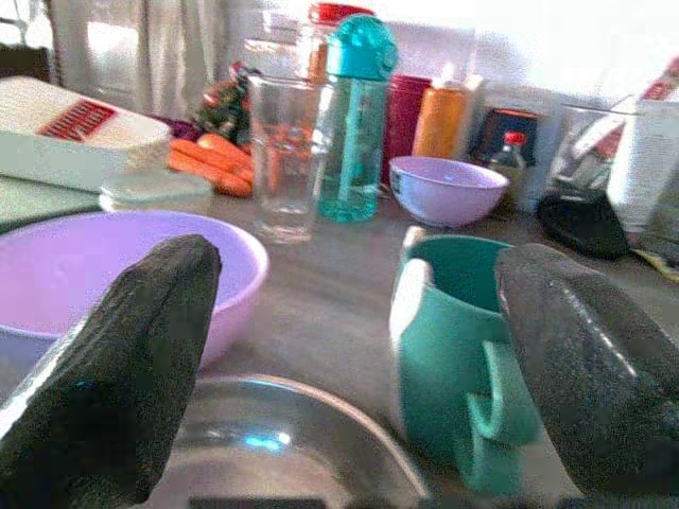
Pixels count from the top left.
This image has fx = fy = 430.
- I want to know how far the teal ceramic mug at (x=466, y=351) is from the camera.
- I'd say 16.2 cm.
- Along the viewing direction, how far away is the spot at pixel (x=650, y=246)?
- Around 48.0 cm.
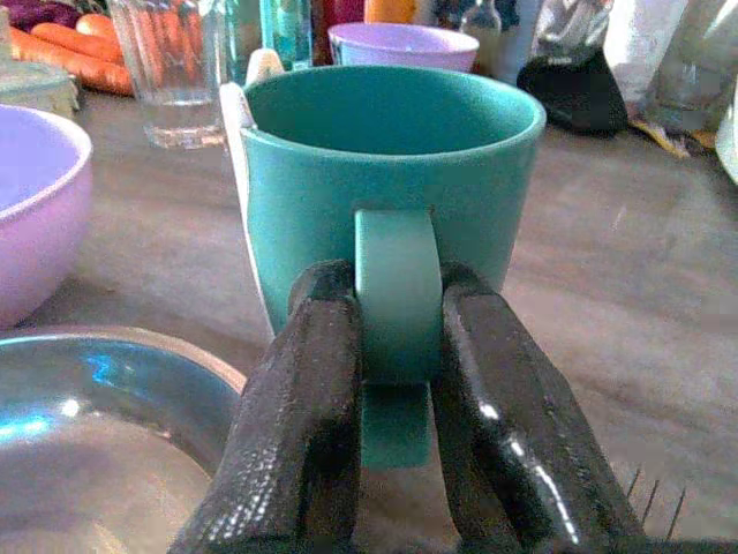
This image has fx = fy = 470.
- I want to know how far the spot at pixel (x=482, y=337) is from the camera.
- I'd say 6.7 cm.
- Along the viewing direction, how far away is the spot at pixel (x=446, y=367)?
- Around 7.1 cm.
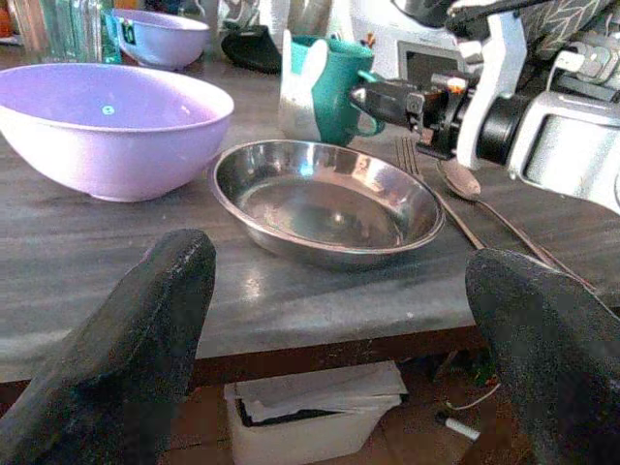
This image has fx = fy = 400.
- I want to know how far the spot at pixel (x=504, y=247) is from the camera.
- I'd say 29.3 cm.
- Along the viewing direction, how far away is the spot at pixel (x=95, y=87)?
- Around 28.8 cm.
